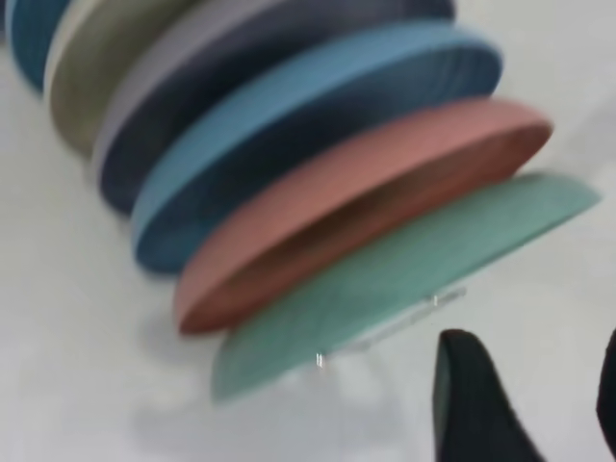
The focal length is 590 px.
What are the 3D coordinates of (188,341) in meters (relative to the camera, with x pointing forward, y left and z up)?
(0.377, 0.081, -0.066)

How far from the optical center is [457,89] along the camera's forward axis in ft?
0.905

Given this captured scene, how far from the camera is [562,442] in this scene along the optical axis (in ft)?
1.249

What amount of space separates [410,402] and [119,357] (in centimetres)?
18.6

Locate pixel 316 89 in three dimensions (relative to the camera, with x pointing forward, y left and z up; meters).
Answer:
(0.179, 0.000, 0.045)

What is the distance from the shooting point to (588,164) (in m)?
0.423

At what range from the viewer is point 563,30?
0.445 metres

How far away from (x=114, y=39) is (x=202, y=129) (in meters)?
0.076

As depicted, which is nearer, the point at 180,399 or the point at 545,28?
the point at 180,399

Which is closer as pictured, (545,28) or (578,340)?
(578,340)

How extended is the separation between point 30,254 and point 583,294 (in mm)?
366

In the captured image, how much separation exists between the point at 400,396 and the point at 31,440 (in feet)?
0.747

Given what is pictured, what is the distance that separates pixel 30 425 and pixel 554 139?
395 millimetres

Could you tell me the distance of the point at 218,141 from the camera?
0.182 meters

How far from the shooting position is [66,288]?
379mm

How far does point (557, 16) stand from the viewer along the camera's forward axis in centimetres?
44.7

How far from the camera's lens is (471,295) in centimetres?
39.7

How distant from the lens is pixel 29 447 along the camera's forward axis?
0.357m

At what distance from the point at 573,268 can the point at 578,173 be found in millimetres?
69

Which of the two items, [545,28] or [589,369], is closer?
[589,369]

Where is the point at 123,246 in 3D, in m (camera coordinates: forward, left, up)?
(0.388, 0.125, -0.006)
